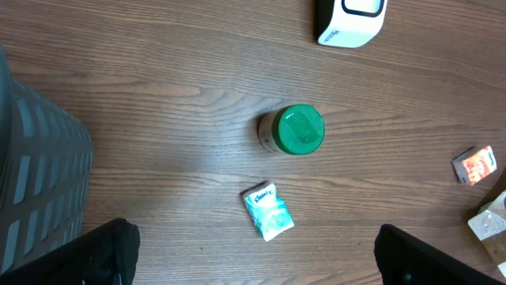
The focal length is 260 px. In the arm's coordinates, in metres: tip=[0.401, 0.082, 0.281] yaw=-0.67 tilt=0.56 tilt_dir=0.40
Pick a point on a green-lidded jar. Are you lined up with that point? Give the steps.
Green-lidded jar: pixel (292, 126)
Spot straight below the gripper: (195, 171)
Offset right in the picture ~ 0.112 m
Offset up in the picture ~ 0.061 m
Picture right, in the arm's axes = (cos(yaw), sin(yaw)) = (cos(-0.67), sin(-0.67)) = (0.784, -0.621)
Picture up, in the arm's axes = (-sin(yaw), cos(yaw)) = (0.621, 0.784)
Move = offset right * picture right + offset up * picture up = 0.112 * (0.784, -0.621) + 0.061 * (0.621, 0.784) = (0.126, -0.022) m
Goal = tip + move = (0.401, 0.082) + (0.126, -0.022) = (0.527, 0.060) m
Distance to move = sqrt(0.126**2 + (-0.022)**2) = 0.128 m
Lined up (within 0.02 m)? 0.128 >= 0.02, so no
